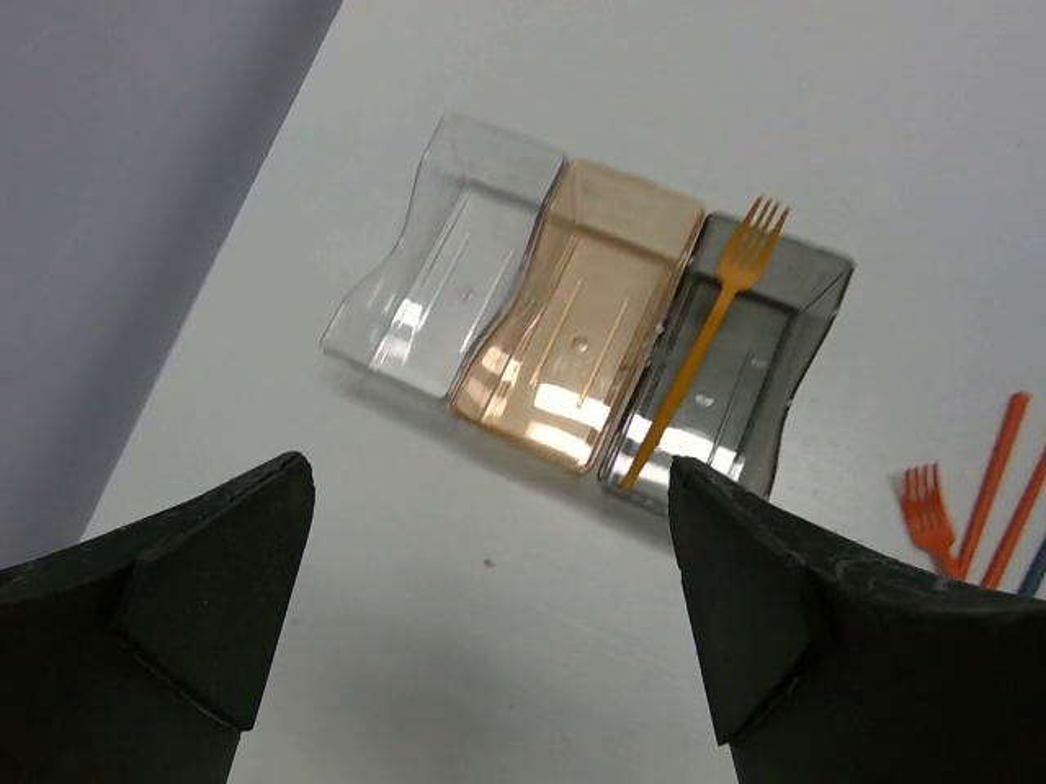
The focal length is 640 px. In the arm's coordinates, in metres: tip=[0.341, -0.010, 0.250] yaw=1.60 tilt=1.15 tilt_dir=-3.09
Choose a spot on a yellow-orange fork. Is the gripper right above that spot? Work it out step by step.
Yellow-orange fork: pixel (706, 337)
Spot straight below the gripper: (527, 533)
Error right in the picture ≈ 0.099 m
Error up in the picture ≈ 0.099 m
Picture right, in the arm's axes = (cos(yaw), sin(yaw)) = (cos(1.60), sin(1.60)) = (-0.029, 1.000)
Picture up, in the arm's axes = (-sin(yaw), cos(yaw)) = (-1.000, -0.029)
Move = error right × picture right + error up × picture up = 0.099 × (-0.029, 1.000) + 0.099 × (-1.000, -0.029) = (-0.102, 0.096) m
Goal = tip + move = (0.341, -0.010) + (-0.102, 0.096) = (0.239, 0.086) m
Length of the move = √((-0.102)² + 0.096²) = 0.140 m
Lined up (within 0.02 m)? 0.140 ≥ 0.02, so no
